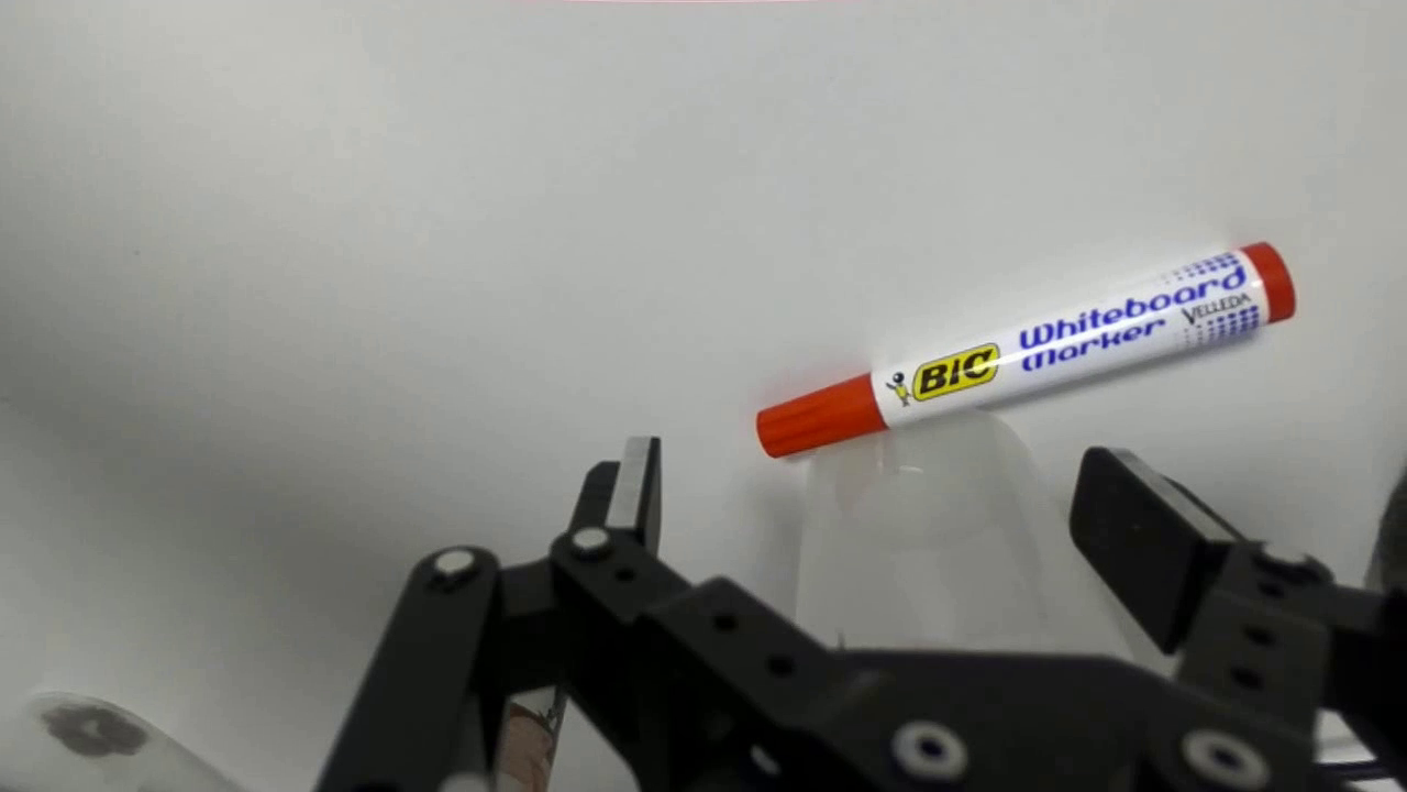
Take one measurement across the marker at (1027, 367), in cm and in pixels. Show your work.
Real size ≈ 1.8 cm
Opposite edges: (1015, 326), (1034, 390)
Size in the image = √((1034 − 1015)² + (390 − 326)²) = 67 px
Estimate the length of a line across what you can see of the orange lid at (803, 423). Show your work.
Real size ≈ 3.6 cm
Opposite edges: (760, 438), (874, 401)
Size in the image = √((874 − 760)² + (438 − 401)²) = 120 px
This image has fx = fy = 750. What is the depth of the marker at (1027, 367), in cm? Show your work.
Distance = focal length × real size ÷ size in the image = 750 × 1.8 ÷ 67 = 20.1 cm
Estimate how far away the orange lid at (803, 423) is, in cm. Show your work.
Distance = focal length × real size ÷ size in the image = 750 × 3.6 ÷ 120 = 22.5 cm
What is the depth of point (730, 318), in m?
0.217
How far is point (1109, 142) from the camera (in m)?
0.177
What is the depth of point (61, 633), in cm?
37.0
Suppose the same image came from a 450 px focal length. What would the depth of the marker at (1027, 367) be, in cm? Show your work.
Distance = focal length × real size ÷ size in the image = 450 × 1.8 ÷ 67 = 12.1 cm
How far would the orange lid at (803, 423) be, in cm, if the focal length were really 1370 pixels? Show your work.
Distance = focal length × real size ÷ size in the image = 1370 × 3.6 ÷ 120 = 41.1 cm
